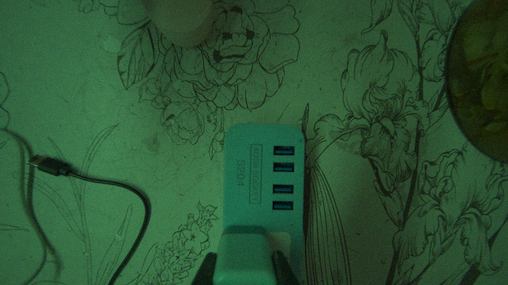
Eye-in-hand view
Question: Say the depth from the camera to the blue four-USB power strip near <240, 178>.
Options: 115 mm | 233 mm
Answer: 115 mm

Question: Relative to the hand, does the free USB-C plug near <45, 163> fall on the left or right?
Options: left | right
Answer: left

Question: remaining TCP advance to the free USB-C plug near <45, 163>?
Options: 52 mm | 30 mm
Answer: 52 mm

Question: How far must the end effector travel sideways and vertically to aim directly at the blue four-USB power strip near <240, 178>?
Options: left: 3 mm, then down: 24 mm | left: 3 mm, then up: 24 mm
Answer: left: 3 mm, then up: 24 mm

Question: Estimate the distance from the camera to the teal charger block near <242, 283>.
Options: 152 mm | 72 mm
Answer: 72 mm

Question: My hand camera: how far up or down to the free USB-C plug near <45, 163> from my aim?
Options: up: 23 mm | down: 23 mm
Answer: up: 23 mm

